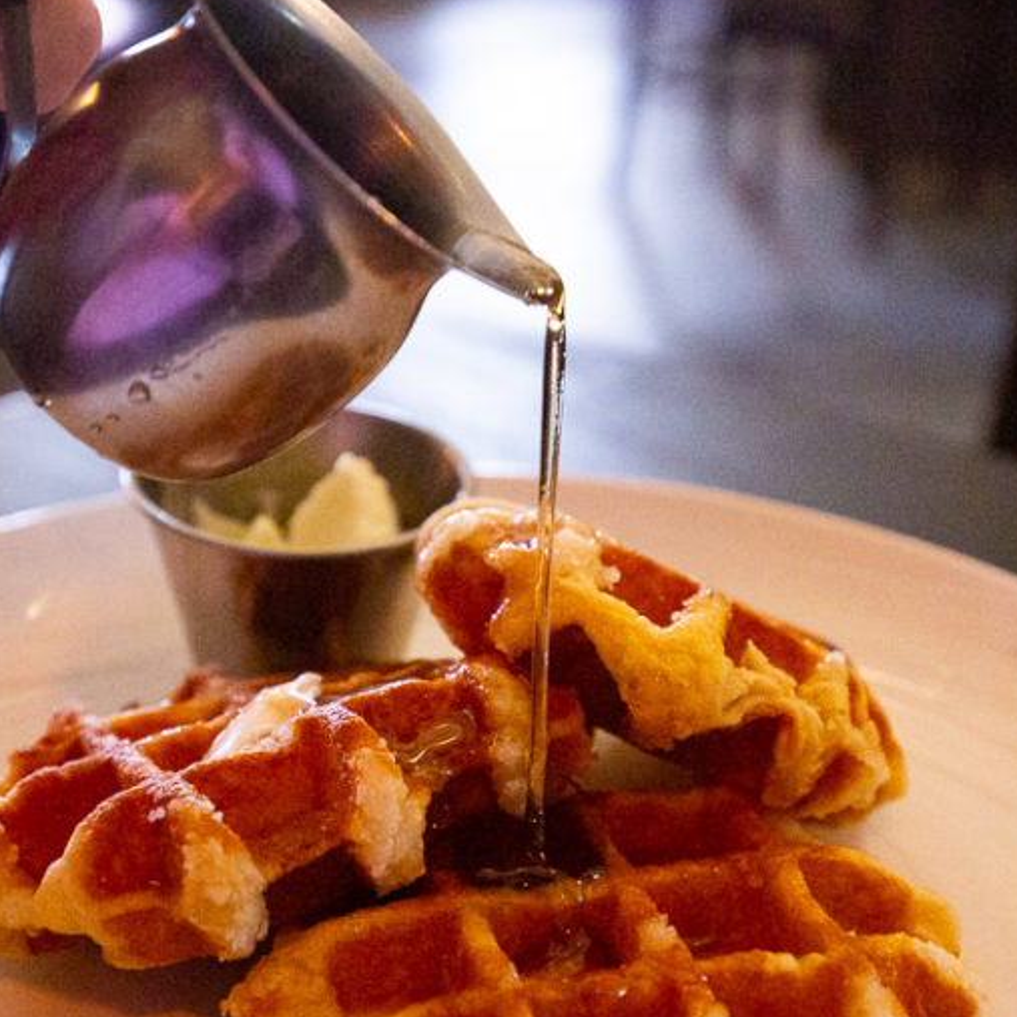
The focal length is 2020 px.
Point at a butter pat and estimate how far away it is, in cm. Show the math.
Position in the image: (319, 514)
Edges: (199, 526), (394, 500)
Size in pixels = √((394 − 199)² + (526 − 500)²) = 197 px
Physical size ≈ 3.5 cm
Distance = focal length × physical size ÷ size in pixels = 2020 × 3.5 ÷ 197 = 35.9 cm
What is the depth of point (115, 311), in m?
0.249
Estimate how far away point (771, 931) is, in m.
0.295
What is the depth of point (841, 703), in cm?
31.0
